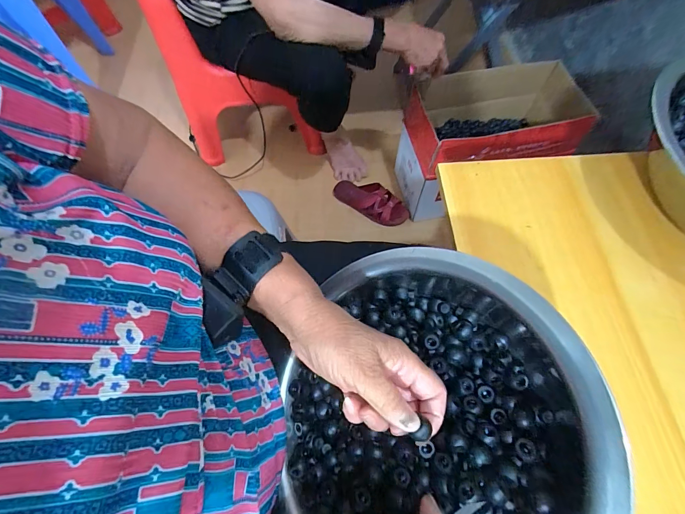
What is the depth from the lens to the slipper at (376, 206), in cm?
99.4
